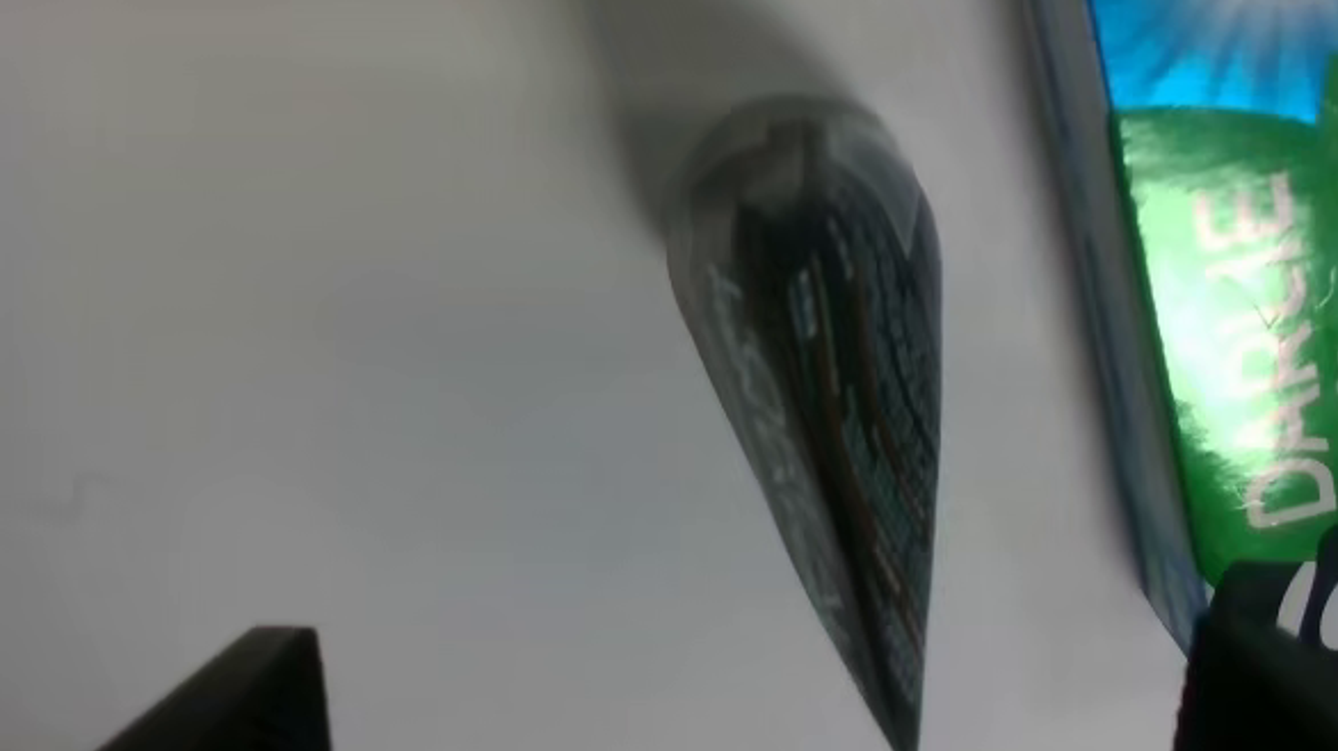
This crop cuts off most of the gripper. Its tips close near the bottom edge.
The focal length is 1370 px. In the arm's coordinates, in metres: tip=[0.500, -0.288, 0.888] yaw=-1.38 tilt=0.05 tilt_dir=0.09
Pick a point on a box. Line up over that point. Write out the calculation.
Box: at (1234, 165)
Where the gripper would land: (760, 492)
Offset right in the picture ≈ 0.077 m
Offset up in the picture ≈ 0.026 m
Picture right, in the arm's axes = (cos(yaw), sin(yaw)) = (cos(-1.38), sin(-1.38)) = (0.190, -0.982)
Picture up, in the arm's axes = (-sin(yaw), cos(yaw)) = (0.982, 0.190)
Move = offset right × picture right + offset up × picture up = 0.077 × (0.190, -0.982) + 0.026 × (0.982, 0.190) = (0.040, -0.071) m
Target = tip + move = (0.500, -0.288) + (0.040, -0.071) = (0.540, -0.359) m
Distance to move = √(0.040² + (-0.071)²) = 0.081 m
Already lined up (within 0.02 m)? 0.081 ≥ 0.02, so no
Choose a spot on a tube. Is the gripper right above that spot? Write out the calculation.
Tube: at (834, 396)
Where the gripper would land: (760, 492)
Offset right in the picture ≈ 0.009 m
Offset up in the picture ≈ 0.013 m
Picture right, in the arm's axes = (cos(yaw), sin(yaw)) = (cos(-1.38), sin(-1.38)) = (0.190, -0.982)
Picture up, in the arm's axes = (-sin(yaw), cos(yaw)) = (0.982, 0.190)
Move = offset right × picture right + offset up × picture up = 0.009 × (0.190, -0.982) + 0.013 × (0.982, 0.190) = (0.014, -0.006) m
Target = tip + move = (0.500, -0.288) + (0.014, -0.006) = (0.514, -0.294) m
Distance to move = √(0.014² + (-0.006)²) = 0.015 m
Lined up (within 0.02 m)? 0.015 < 0.02, so yes
